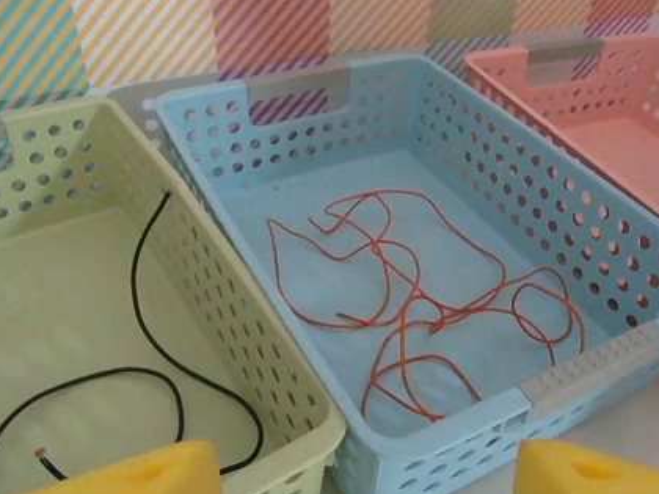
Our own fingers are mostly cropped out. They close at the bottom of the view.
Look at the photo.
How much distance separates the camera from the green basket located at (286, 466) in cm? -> 21 cm
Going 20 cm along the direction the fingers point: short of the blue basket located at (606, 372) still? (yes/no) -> no
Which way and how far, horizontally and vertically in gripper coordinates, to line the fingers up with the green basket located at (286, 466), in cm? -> left by 3 cm; down by 9 cm
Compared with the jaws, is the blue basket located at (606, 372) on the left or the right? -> right
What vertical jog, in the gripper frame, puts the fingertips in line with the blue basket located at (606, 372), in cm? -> down by 8 cm
